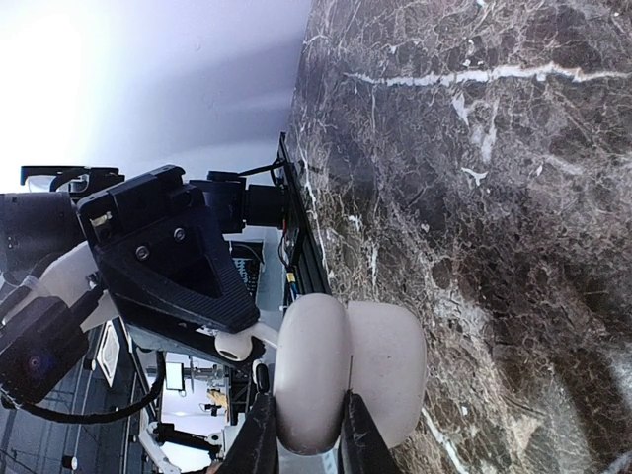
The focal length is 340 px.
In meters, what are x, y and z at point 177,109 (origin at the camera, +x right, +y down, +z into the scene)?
(-0.246, -0.245, 0.581)

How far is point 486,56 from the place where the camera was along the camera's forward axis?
12.3 centimetres

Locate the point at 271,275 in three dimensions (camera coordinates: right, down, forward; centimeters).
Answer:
(-6.9, 7.2, 65.3)

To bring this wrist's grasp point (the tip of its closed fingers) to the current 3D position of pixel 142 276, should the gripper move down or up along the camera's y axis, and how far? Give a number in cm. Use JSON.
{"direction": "up", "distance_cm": 3.6}

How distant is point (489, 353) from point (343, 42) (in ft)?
1.050

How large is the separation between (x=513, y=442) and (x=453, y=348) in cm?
5.4

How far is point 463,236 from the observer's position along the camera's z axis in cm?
14.3

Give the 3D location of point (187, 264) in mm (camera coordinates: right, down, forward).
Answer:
(-61, 13, 164)

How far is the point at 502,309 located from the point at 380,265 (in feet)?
0.364

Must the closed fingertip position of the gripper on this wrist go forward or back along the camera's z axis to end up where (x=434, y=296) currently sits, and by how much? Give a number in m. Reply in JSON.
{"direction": "forward", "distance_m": 0.069}

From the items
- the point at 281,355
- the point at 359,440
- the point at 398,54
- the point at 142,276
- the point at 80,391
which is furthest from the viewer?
the point at 80,391

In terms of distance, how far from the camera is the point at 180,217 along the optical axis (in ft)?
0.540

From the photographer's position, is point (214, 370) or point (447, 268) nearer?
point (447, 268)

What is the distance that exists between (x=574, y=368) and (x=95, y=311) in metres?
0.216

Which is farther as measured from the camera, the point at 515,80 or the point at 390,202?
the point at 390,202

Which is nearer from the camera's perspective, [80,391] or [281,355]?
[281,355]

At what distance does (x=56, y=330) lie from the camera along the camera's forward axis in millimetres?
126

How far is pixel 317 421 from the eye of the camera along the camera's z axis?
8.3 cm

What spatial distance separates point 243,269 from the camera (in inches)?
35.70

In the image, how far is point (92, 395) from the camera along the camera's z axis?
3465 millimetres

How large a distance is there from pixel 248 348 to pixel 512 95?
0.479 ft

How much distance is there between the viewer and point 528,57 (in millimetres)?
99

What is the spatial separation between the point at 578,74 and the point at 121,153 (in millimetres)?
725

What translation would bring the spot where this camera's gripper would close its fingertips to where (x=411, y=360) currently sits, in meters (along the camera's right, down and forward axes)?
(0.033, -0.012, 0.007)

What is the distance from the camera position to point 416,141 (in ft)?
0.605

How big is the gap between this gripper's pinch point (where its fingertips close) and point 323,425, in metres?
0.011

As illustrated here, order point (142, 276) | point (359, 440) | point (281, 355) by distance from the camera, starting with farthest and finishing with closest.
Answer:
point (142, 276), point (281, 355), point (359, 440)
